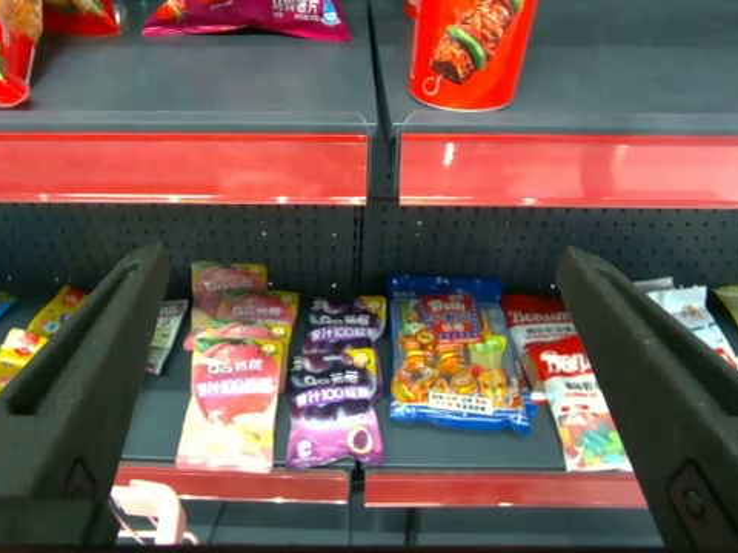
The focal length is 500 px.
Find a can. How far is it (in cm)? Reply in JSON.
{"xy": [471, 31], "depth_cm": 26.6}
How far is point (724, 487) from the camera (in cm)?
7.2
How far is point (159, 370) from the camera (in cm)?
64.8
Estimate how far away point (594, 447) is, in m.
0.564
